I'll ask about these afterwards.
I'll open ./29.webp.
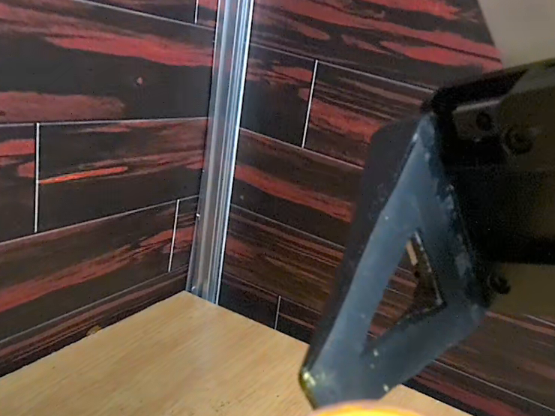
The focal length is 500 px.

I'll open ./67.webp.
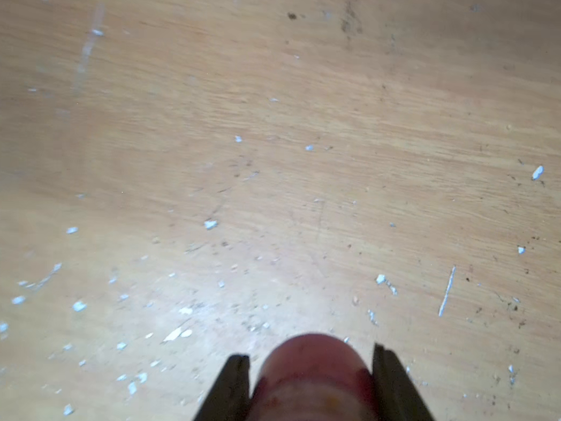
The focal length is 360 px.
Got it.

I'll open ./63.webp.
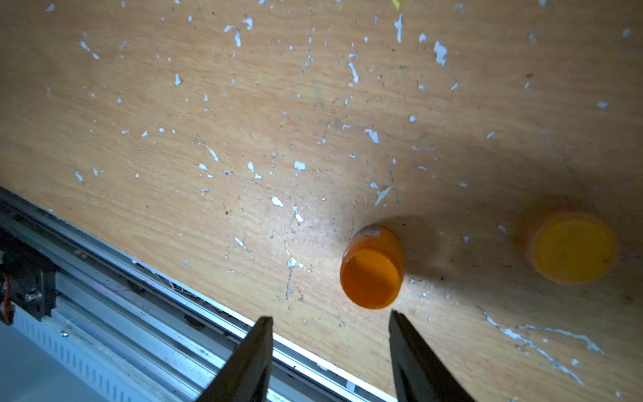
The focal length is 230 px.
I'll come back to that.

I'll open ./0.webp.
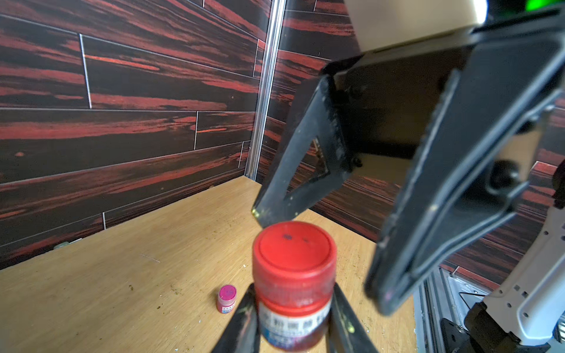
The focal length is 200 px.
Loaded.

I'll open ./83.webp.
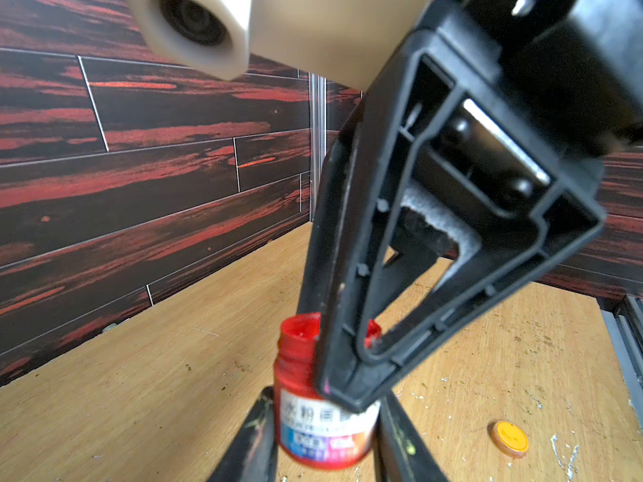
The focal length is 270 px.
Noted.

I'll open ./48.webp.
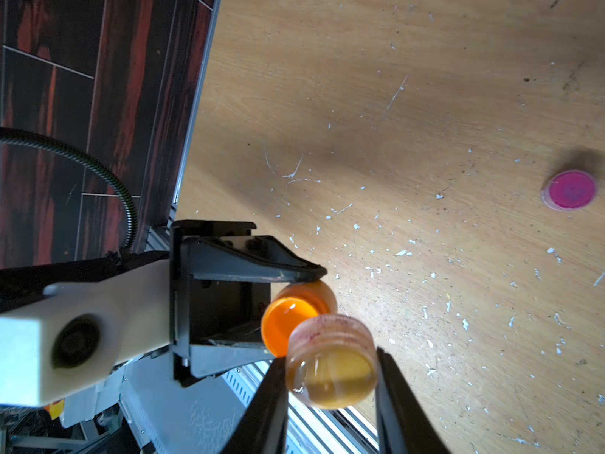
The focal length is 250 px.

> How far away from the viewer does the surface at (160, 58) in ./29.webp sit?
664 mm.
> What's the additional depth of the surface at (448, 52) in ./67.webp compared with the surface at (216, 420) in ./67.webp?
118 mm.
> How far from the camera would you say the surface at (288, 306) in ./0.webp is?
69 mm.
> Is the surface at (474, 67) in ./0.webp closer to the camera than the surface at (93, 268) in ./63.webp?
Yes.
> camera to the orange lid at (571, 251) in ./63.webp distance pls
104 mm.
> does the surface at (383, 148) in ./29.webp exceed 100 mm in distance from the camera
Yes.
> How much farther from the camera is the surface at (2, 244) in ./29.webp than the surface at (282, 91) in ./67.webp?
331 mm.
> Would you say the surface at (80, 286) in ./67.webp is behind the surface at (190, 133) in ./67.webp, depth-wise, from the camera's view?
Yes.
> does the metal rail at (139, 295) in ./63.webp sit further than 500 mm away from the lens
No.
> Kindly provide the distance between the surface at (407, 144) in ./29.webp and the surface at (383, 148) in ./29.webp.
8 mm.
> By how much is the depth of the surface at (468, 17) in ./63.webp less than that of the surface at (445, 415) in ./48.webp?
187 mm.
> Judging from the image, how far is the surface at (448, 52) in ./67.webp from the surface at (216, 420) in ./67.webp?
205 mm.
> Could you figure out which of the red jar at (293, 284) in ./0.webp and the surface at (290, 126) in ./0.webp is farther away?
The surface at (290, 126) in ./0.webp.
